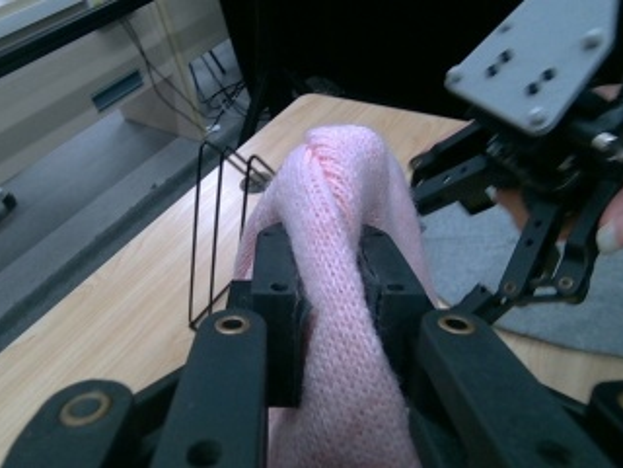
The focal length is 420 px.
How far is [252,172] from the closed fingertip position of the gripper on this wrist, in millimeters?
534

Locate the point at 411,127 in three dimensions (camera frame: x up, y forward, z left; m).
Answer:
(0.162, 0.658, -0.151)

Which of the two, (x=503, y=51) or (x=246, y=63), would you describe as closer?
(x=503, y=51)

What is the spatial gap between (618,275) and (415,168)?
1.000 ft

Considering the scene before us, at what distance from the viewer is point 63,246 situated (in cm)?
144.6

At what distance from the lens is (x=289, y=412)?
0.083 m

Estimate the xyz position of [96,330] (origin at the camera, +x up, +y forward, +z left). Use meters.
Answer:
(-0.109, 0.458, 0.243)

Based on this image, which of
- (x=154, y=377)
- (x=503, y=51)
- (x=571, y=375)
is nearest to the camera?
(x=503, y=51)

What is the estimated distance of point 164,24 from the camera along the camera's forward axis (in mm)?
1497

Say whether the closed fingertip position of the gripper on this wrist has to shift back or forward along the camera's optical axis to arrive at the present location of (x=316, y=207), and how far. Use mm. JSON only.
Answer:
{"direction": "back", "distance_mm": 20}

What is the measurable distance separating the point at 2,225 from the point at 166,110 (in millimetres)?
811

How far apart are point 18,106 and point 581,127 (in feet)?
4.733

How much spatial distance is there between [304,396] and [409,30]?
1545mm

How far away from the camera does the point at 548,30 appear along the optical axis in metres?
0.187

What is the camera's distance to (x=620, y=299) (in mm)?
418

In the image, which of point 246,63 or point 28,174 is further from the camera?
point 28,174

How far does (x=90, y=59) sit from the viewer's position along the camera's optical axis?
1322 millimetres

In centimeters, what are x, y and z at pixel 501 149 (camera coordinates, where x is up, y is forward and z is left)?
(4.4, 22.6, -9.7)

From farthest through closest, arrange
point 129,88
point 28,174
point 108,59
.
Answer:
point 28,174 → point 129,88 → point 108,59

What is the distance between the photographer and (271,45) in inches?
58.73

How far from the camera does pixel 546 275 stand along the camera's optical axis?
0.680ft

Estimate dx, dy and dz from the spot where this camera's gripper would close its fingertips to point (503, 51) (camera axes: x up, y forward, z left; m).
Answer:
(0.090, 0.083, -0.086)

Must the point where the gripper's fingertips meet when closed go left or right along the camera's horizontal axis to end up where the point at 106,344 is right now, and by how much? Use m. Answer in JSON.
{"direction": "left", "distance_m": 0.225}

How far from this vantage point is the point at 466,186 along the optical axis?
9.58 inches

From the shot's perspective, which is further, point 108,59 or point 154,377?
point 108,59

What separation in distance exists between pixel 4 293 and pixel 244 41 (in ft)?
3.990

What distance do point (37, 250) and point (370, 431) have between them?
1.704 m
